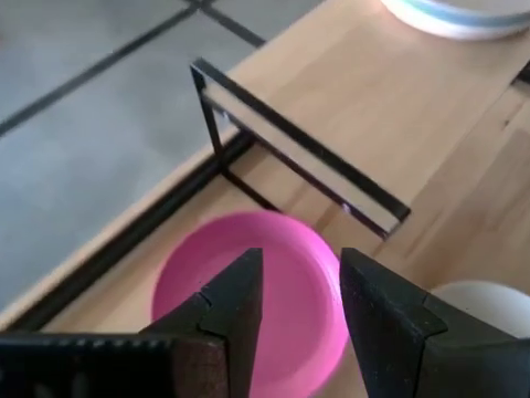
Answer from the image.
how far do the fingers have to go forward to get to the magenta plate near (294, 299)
0.219 m along the approach axis.

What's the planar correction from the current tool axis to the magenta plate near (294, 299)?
You'd move 0.010 m to the right and 0.166 m down.

